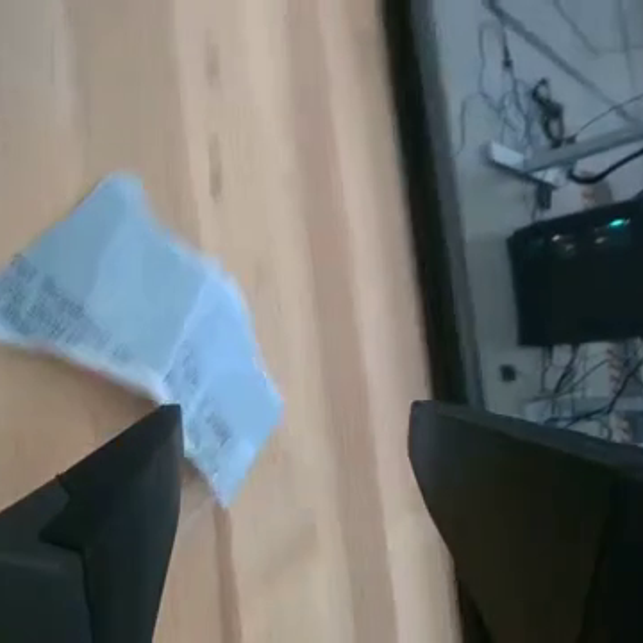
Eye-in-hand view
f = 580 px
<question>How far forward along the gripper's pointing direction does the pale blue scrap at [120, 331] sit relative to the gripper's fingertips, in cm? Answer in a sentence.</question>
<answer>The pale blue scrap at [120, 331] lies ahead of the gripper tips, along the gripper axis, by 5.9 cm.</answer>
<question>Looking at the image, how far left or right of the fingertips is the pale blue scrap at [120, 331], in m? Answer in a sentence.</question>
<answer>The left/right displacement of the pale blue scrap at [120, 331] relative to the tool tip is 0.045 m left.</answer>
